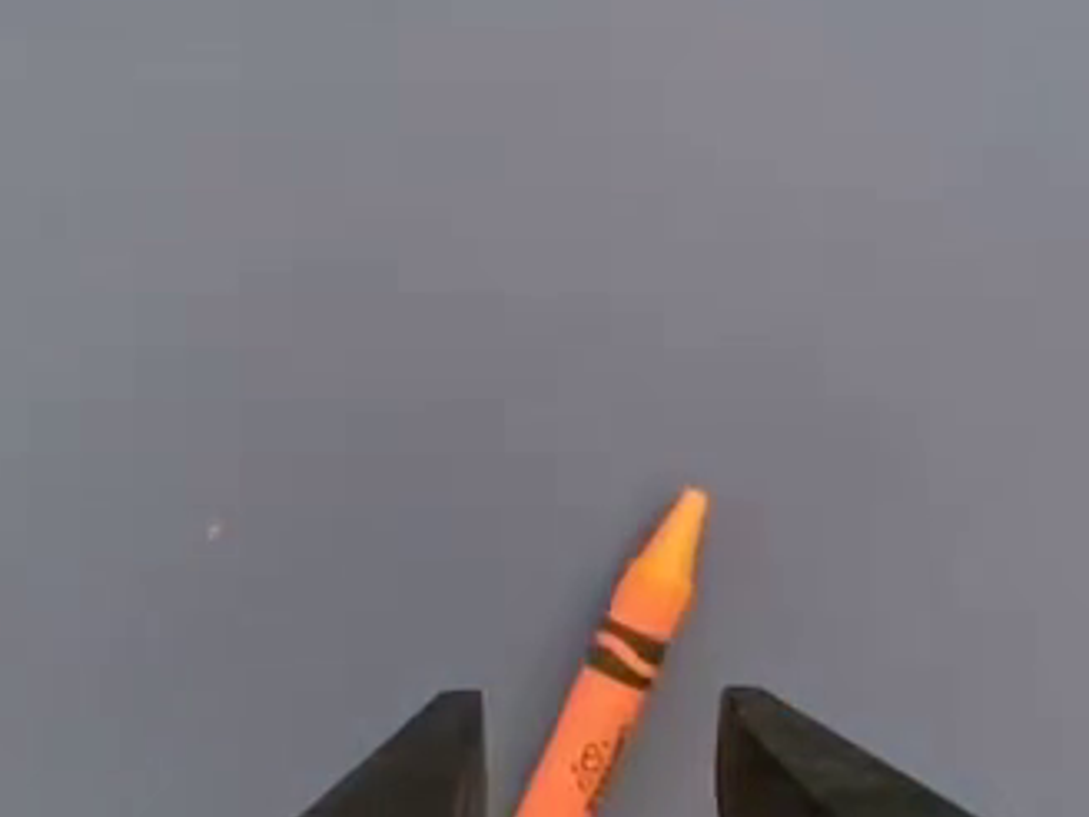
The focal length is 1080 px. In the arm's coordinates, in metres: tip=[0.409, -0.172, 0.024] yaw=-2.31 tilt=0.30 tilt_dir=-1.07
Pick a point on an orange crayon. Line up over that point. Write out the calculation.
Orange crayon: pixel (586, 765)
Spot straight below the gripper: (570, 704)
Error right in the picture ≈ 0.001 m
Error up in the picture ≈ -0.007 m
Picture right, in the arm's axes = (cos(yaw), sin(yaw)) = (cos(-2.31), sin(-2.31)) = (-0.674, -0.739)
Picture up, in the arm's axes = (-sin(yaw), cos(yaw)) = (0.739, -0.674)
Move = error right × picture right + error up × picture up = 0.001 × (-0.674, -0.739) + (-0.007) × (0.739, -0.674) = (-0.006, 0.004) m
Goal = tip + move = (0.409, -0.172) + (-0.006, 0.004) = (0.403, -0.168) m
Distance to move = √((-0.006)² + 0.004²) = 0.007 m
Already lined up (within 0.02 m)? 0.007 < 0.02, so yes
